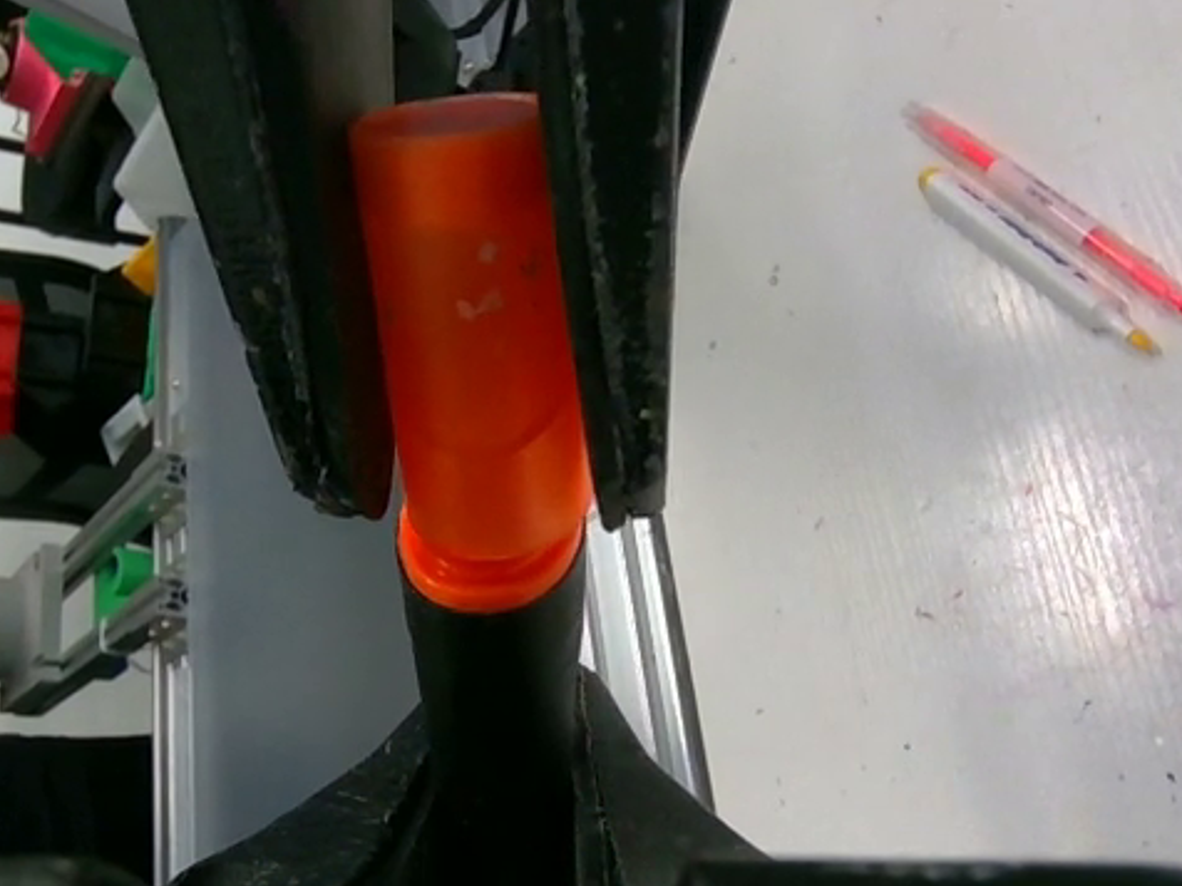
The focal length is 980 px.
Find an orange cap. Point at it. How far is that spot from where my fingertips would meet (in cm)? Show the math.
Where the fingertips would meet: at (521, 690), depth ≈ 14.9 cm
Orange cap: at (450, 174), depth ≈ 5.9 cm
Ahead = object depth − fingertip depth = 5.9 − 14.9 = -9.0 cm
Right of the fingertips ≈ -0.1 cm
Down from the fingertips ≈ -4.2 cm
Straight-line distance = √(ahead² + right² + down²) = √((-9.0)² + (-0.1)² + (-4.2)²) = 9.9 cm
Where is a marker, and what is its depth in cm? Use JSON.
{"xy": [959, 199], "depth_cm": 35.9}
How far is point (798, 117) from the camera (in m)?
0.428
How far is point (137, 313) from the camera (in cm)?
138.3
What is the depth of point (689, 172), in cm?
47.2
